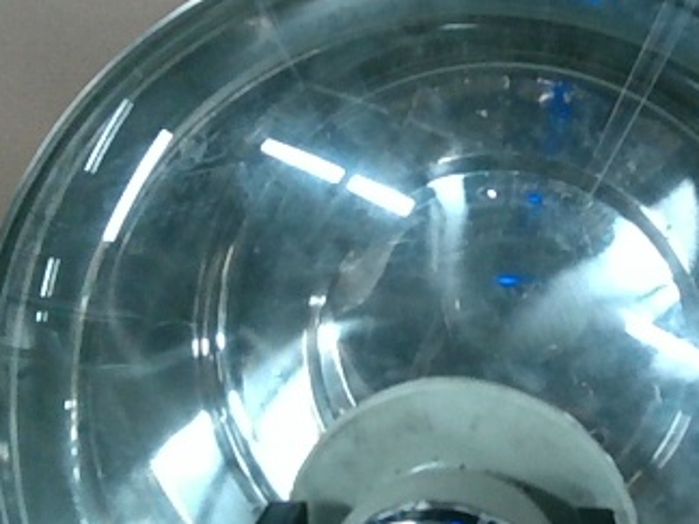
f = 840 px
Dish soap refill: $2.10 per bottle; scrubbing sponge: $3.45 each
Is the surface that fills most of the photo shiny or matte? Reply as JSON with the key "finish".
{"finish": "shiny"}

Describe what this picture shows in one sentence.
A close-up of a large, shiny round object with concentric rings and bright light reflections, with a pale disc-like part at the bottom and a plain brownish surface in the top left corner.

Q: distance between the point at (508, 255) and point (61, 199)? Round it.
12cm.

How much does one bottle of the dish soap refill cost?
$2.10

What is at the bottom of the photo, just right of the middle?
A pale, rounded disc-like part

